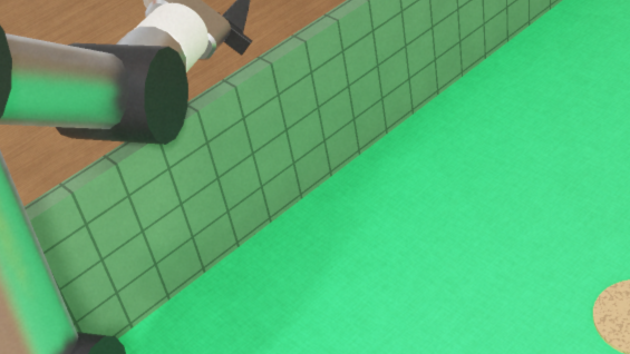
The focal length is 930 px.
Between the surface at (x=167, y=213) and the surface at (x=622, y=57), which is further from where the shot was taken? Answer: The surface at (x=622, y=57).
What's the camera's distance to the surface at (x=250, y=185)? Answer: 37.4 in.
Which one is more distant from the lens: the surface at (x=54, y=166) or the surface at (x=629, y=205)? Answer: The surface at (x=54, y=166).
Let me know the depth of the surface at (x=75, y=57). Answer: 27.1 in.
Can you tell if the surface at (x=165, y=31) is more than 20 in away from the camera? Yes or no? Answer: Yes.
